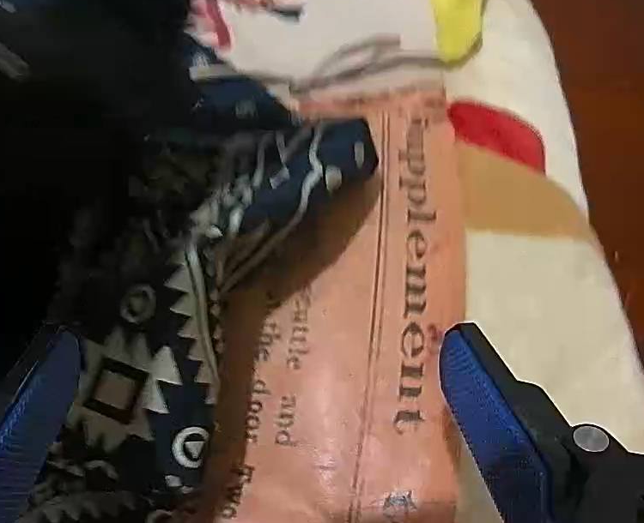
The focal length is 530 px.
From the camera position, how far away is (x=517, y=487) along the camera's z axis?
0.076 meters

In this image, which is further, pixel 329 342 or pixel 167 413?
pixel 329 342

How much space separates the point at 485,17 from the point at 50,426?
423mm

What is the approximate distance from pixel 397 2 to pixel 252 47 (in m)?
0.102

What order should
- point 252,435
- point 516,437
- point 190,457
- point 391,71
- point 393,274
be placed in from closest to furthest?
point 516,437 < point 190,457 < point 252,435 < point 393,274 < point 391,71

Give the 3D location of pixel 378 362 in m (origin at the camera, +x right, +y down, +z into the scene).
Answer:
(0.020, 0.035, 0.181)

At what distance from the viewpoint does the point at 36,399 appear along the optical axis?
85 mm

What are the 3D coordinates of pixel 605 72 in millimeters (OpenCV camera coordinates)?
(695, -420, 1076)

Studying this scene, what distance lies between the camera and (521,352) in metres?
0.189

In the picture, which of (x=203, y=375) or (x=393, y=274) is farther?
(x=393, y=274)

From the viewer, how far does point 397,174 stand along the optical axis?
21.7 cm

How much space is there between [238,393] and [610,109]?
114.4 centimetres

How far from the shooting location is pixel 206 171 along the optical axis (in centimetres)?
17.9

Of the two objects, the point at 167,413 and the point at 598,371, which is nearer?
the point at 167,413

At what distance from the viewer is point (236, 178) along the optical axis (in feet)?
0.581

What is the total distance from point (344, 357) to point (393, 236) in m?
0.052

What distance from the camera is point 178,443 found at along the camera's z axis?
151mm

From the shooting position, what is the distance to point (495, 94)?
1.160 ft

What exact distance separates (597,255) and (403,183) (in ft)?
0.347

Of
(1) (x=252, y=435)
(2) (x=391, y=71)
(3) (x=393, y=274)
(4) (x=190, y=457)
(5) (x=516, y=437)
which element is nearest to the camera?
(5) (x=516, y=437)

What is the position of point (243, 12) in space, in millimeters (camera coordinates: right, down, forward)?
(-48, -158, 307)

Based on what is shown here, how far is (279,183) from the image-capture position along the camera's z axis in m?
0.175

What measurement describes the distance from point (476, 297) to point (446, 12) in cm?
23.3
